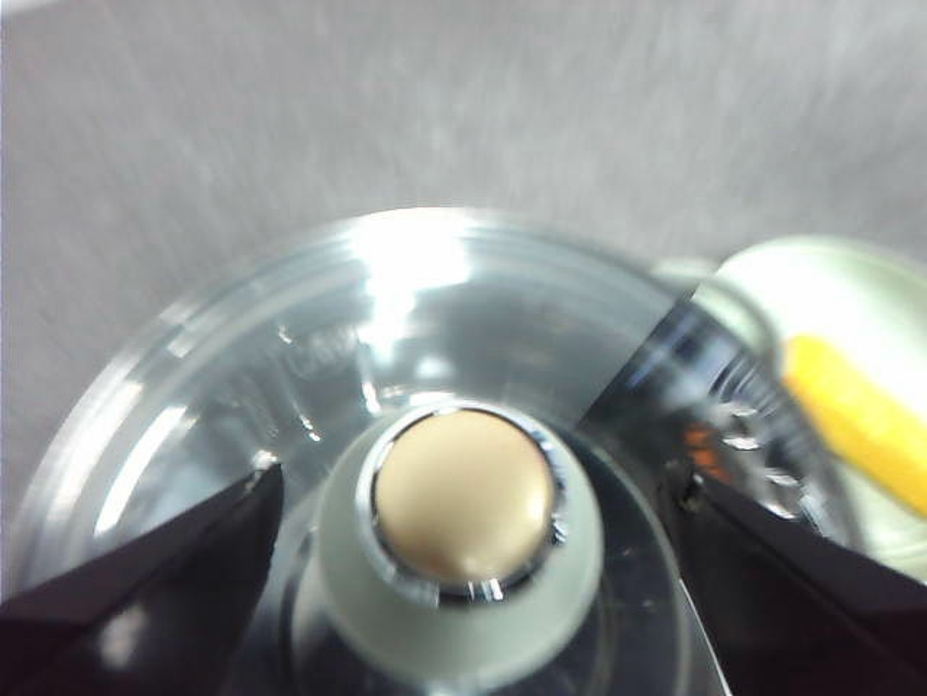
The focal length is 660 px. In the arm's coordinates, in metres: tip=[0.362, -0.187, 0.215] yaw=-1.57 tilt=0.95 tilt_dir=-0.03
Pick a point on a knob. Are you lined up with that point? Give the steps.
Knob: at (464, 500)
Spot straight below the gripper: (472, 499)
Gap right in the picture ≈ -0.001 m
Gap up in the picture ≈ 0.000 m
Picture right, in the arm's axes = (cos(yaw), sin(yaw)) = (cos(-1.57), sin(-1.57)) = (0.001, -1.000)
Picture up, in the arm's axes = (-sin(yaw), cos(yaw)) = (1.000, 0.001)
Move = gap right × picture right + gap up × picture up = -0.001 × (0.001, -1.000) + 0.000 × (1.000, 0.001) = (0.000, 0.001) m
Goal = tip + move = (0.362, -0.187) + (0.000, 0.001) = (0.362, -0.186) m
Length of the move = √(0.000² + 0.001²) = 0.001 m
Lined up (within 0.02 m)? 0.001 < 0.02, so yes
